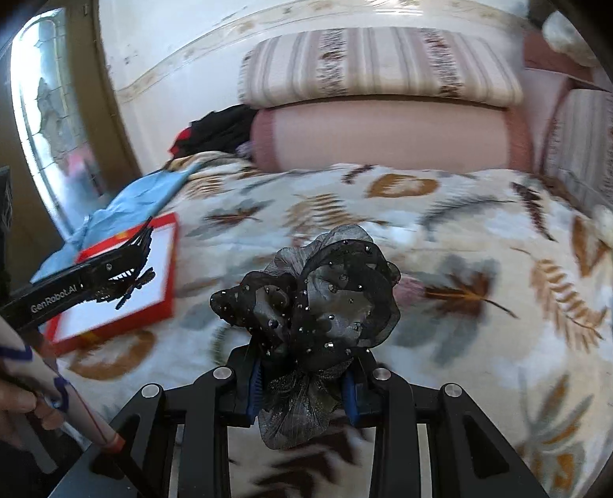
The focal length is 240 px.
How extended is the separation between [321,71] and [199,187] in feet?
1.44

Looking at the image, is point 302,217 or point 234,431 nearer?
point 234,431

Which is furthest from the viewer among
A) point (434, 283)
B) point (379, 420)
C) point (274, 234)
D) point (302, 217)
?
point (302, 217)

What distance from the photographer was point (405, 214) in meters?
0.35

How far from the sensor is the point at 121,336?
0.23m

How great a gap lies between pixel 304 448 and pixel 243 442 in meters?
0.05

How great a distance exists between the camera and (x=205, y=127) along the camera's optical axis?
30.39 inches

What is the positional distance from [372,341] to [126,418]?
8.7 centimetres

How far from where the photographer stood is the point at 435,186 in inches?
16.21

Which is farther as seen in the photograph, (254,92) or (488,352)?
(254,92)

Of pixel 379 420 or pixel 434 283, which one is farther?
pixel 434 283

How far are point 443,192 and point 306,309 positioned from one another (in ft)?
1.38

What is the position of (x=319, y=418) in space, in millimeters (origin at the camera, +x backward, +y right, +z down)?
(-91, 7, 77)

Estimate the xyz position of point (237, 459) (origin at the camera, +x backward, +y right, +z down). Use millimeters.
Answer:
(-123, -50, 154)

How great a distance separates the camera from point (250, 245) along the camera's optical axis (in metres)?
0.34

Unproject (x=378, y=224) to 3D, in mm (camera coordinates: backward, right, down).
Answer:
(-336, 103, -36)

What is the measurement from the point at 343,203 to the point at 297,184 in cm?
14.6

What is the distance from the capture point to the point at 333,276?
8.9 centimetres

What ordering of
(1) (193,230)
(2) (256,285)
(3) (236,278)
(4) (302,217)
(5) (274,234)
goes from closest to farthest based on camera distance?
(2) (256,285), (3) (236,278), (5) (274,234), (4) (302,217), (1) (193,230)

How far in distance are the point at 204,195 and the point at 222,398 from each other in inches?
22.66

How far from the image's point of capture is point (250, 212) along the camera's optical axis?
0.43 metres

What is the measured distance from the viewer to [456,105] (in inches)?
16.94

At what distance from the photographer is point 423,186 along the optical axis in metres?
0.42
